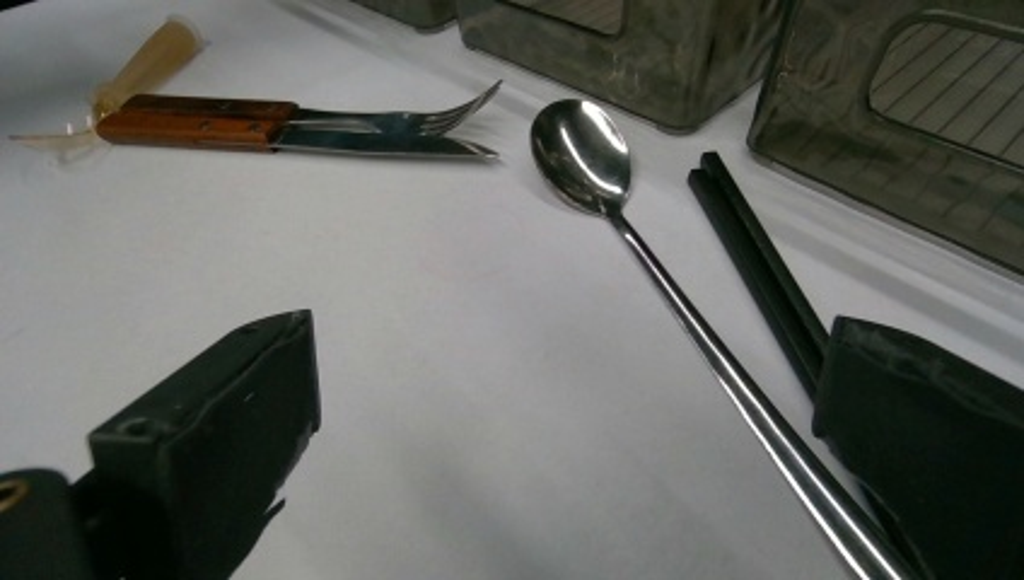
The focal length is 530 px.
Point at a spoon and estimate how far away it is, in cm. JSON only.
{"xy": [578, 143], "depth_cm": 19.6}
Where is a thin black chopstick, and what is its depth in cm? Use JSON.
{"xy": [795, 322], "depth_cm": 14.9}
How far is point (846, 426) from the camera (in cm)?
8.1
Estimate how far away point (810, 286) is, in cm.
16.2
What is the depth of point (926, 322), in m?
0.150
